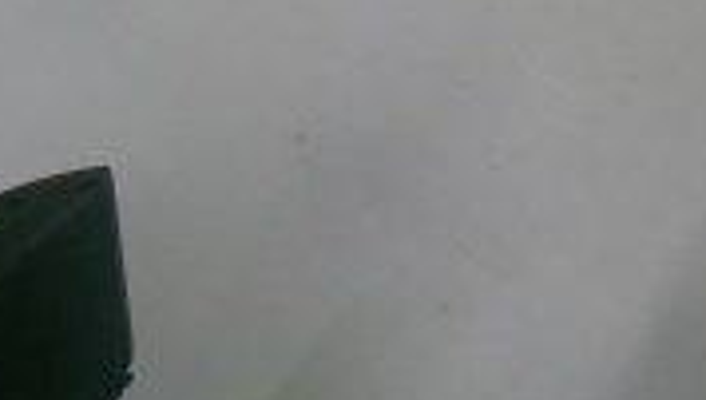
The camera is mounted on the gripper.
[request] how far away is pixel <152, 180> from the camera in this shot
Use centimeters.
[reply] 14.8 centimeters.
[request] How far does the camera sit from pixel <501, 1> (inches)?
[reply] 6.9 inches.
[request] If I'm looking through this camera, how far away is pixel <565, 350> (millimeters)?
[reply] 135 millimeters.
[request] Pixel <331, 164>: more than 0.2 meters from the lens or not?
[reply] No.
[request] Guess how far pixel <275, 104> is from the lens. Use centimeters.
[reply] 15.8 centimeters.
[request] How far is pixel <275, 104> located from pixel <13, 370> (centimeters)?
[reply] 9.2 centimeters.
